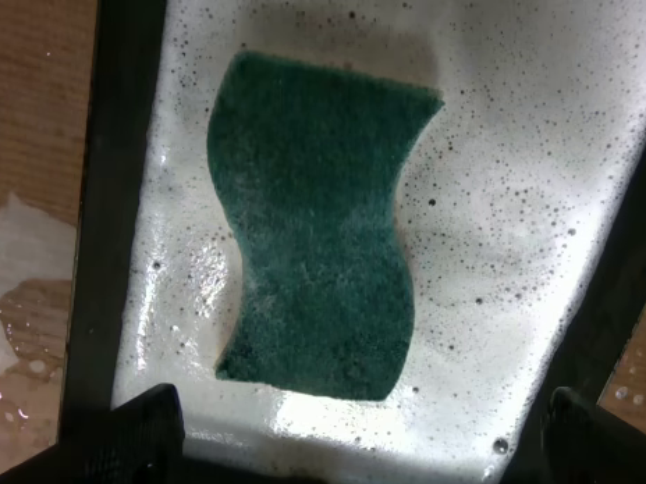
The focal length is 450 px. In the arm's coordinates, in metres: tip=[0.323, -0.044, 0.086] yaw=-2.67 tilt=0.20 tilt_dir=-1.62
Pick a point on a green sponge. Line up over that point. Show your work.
Green sponge: at (320, 238)
Spot straight below the gripper: (341, 277)
Error right in the image: about -0.007 m
Error up in the image: about 0.016 m
Image right, in the arm's axes = (cos(yaw), sin(yaw)) = (cos(-2.67), sin(-2.67)) = (-0.891, -0.454)
Image up, in the arm's axes = (-sin(yaw), cos(yaw)) = (0.454, -0.891)
Move = error right * image right + error up * image up = -0.007 * (-0.891, -0.454) + 0.016 * (0.454, -0.891) = (0.014, -0.011) m
Target = tip + move = (0.323, -0.044) + (0.014, -0.011) = (0.337, -0.055) m
Distance to move = sqrt(0.014^2 + (-0.011)^2) = 0.018 m
Already lined up (within 0.02 m)? 0.018 < 0.02, so yes
